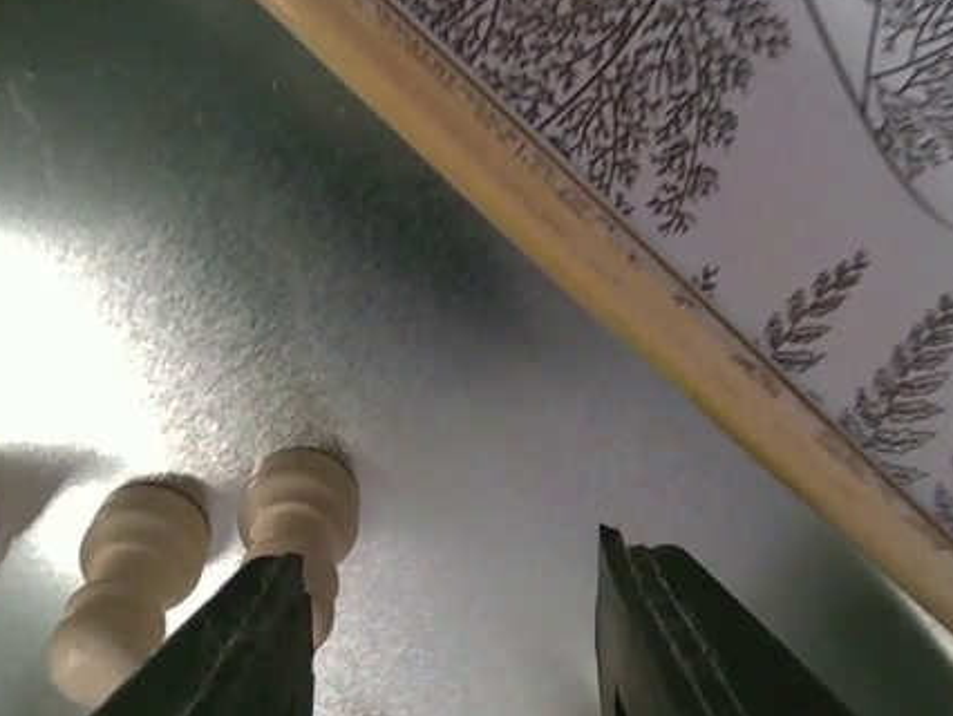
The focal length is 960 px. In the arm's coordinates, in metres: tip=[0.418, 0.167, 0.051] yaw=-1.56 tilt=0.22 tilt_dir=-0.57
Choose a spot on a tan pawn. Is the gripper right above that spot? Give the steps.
Tan pawn: at (303, 491)
Spot straight below the gripper: (445, 444)
Gap right in the image ≈ -0.020 m
Gap up in the image ≈ -0.004 m
Image right, in the arm's axes = (cos(yaw), sin(yaw)) = (cos(-1.56), sin(-1.56)) = (0.011, -1.000)
Image up, in the arm's axes = (-sin(yaw), cos(yaw)) = (1.000, 0.011)
Move = gap right * image right + gap up * image up = -0.020 * (0.011, -1.000) + (-0.004) * (1.000, 0.011) = (-0.004, 0.020) m
New position = tip + move = (0.418, 0.167) + (-0.004, 0.020) = (0.414, 0.187) m
Distance to move = sqrt((-0.004)^2 + 0.020^2) = 0.02040 m
Lined up (within 0.02 m)? 0.02040 >= 0.02, so no
